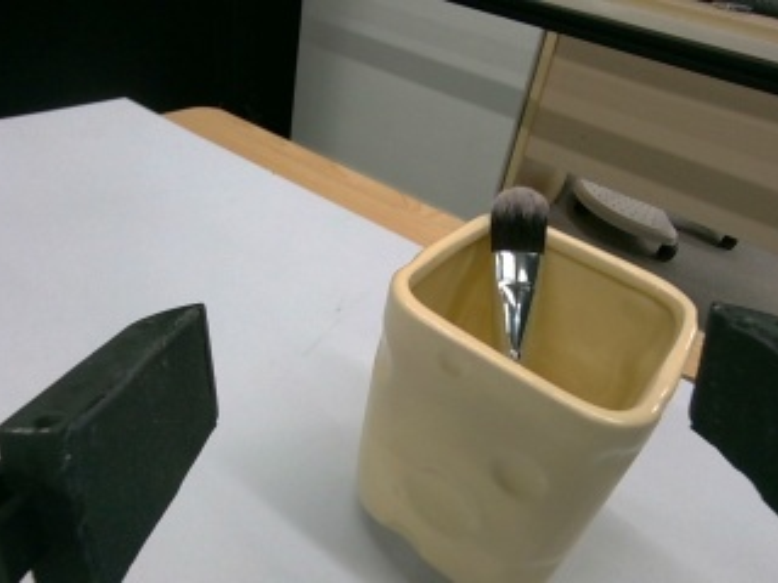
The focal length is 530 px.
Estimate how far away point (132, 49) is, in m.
1.127
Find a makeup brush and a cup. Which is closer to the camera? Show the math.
Makeup brush: at (521, 205), depth ≈ 19.0 cm
Cup: at (504, 440), depth ≈ 14.0 cm
Compare the depths: 14.0 < 19.0
Answer: cup
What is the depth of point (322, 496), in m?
0.214
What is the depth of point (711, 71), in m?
0.834
